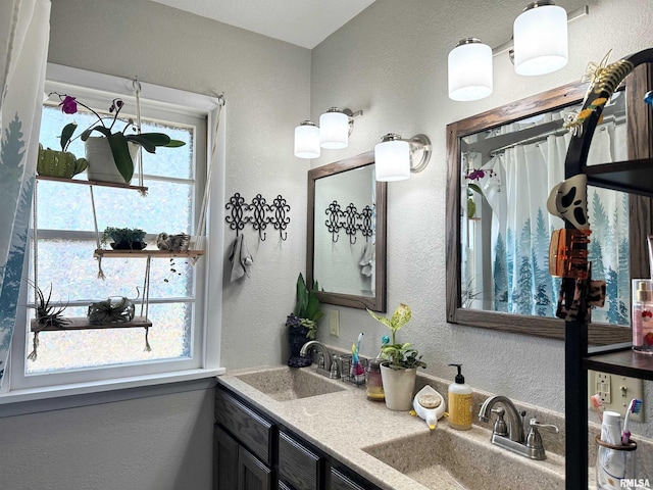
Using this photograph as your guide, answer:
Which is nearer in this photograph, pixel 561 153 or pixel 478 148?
pixel 561 153

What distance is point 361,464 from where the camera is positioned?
1.20 metres

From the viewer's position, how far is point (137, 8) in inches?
81.2

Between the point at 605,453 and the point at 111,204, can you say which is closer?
the point at 605,453

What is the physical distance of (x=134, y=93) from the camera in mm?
2039

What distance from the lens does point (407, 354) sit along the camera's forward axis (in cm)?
172

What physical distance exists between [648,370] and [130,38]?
2221mm

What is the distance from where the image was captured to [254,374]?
86.5 inches

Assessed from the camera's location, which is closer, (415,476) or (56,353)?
(415,476)

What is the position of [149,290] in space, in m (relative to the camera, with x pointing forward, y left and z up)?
(2.10, 0.81, -0.21)

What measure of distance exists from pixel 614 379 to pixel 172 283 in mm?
1775

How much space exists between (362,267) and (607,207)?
3.48 feet

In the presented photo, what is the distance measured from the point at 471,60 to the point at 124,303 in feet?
5.22

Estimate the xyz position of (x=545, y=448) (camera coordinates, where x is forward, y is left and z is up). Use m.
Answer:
(1.30, -0.62, -0.58)

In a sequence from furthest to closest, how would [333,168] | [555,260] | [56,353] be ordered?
[333,168]
[56,353]
[555,260]

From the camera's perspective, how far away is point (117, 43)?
6.63 feet

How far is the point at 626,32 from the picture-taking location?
119 centimetres

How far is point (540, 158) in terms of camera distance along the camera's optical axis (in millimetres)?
1356

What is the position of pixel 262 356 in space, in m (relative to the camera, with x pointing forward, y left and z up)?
(2.32, 0.32, -0.57)

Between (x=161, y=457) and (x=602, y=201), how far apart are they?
1990mm

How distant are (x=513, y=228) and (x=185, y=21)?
1776 millimetres

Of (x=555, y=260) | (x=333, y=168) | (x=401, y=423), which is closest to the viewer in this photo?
(x=555, y=260)

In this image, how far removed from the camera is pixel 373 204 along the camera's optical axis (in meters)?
2.01
